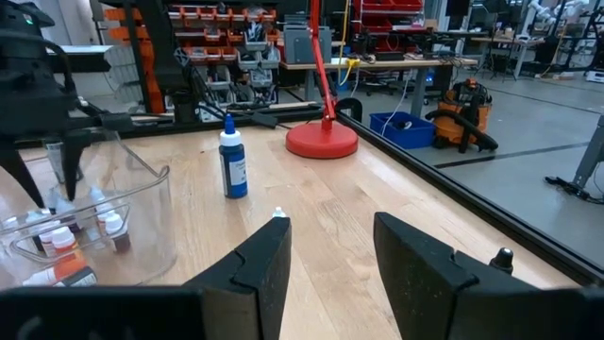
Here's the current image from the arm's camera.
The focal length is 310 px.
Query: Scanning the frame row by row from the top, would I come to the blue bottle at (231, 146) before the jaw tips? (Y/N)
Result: Y
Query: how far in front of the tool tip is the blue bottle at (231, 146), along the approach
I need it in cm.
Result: 30.8
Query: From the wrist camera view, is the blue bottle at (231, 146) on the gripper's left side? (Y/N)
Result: Y
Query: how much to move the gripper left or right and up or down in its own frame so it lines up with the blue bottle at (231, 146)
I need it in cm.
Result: left 11.1 / down 6.1
